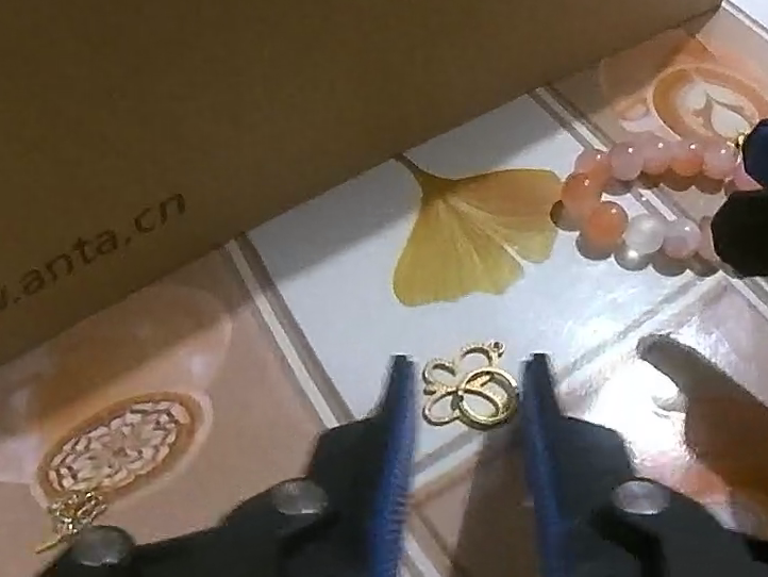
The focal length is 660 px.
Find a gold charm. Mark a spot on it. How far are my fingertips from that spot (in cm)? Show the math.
Where the fingertips would meet: pixel (470, 387), depth ≈ 13.1 cm
Gold charm: pixel (469, 398), depth ≈ 12.9 cm
Forward = object depth - fingertip depth = 12.9 - 13.1 = -0.2 cm
Right of the fingertips ≈ 0.0 cm
Down from the fingertips ≈ 0.2 cm
Distance = √(forward² + right² + down²) = √((-0.2)² + 0.0² + 0.2²) = 0.3 cm
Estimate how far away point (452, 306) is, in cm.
14.3
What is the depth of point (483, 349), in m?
0.136
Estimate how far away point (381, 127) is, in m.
0.155
